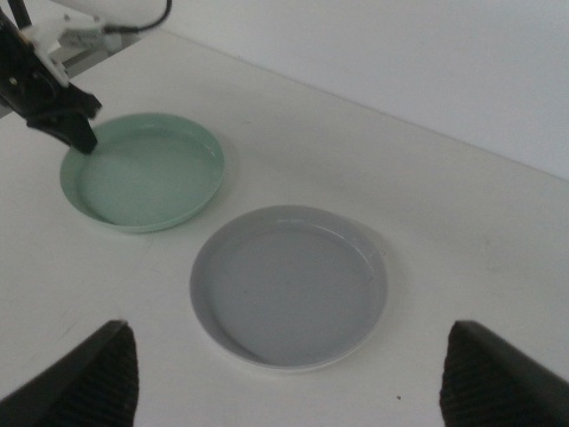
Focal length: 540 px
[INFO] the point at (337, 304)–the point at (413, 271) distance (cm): 8.7
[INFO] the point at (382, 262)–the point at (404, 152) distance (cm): 17.7
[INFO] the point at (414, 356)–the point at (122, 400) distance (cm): 40.4
